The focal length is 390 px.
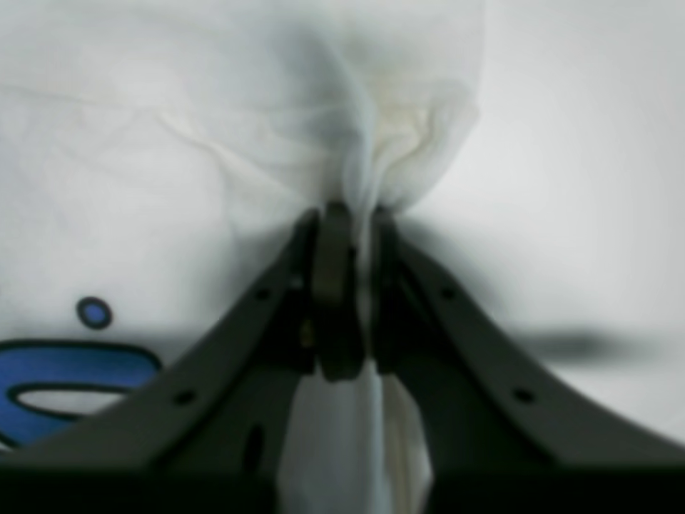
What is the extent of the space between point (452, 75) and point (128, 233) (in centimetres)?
10.2

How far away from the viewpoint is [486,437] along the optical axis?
62mm

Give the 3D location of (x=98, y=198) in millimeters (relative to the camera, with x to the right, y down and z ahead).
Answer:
(-70, -17, 114)

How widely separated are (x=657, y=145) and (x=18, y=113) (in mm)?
179

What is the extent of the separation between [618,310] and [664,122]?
0.194 ft

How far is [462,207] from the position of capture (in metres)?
0.116

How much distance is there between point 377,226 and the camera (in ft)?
0.345

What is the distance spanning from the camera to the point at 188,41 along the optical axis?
10.4 centimetres

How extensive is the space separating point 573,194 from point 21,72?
0.515ft

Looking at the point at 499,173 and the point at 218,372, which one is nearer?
the point at 218,372

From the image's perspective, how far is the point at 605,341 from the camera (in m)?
0.130

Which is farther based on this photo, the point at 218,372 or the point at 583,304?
the point at 583,304

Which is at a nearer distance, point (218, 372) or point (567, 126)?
point (218, 372)

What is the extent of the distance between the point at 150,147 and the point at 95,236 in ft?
0.106

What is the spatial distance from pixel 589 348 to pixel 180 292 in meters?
0.136

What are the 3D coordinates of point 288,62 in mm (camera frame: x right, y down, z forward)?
(-14, -52, 105)

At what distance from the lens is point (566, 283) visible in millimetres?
124

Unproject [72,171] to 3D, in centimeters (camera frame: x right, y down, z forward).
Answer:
(-7.5, -2.4, 11.2)

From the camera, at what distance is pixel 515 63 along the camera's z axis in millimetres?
106

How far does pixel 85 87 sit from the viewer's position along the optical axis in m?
0.105

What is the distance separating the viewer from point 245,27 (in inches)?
4.02
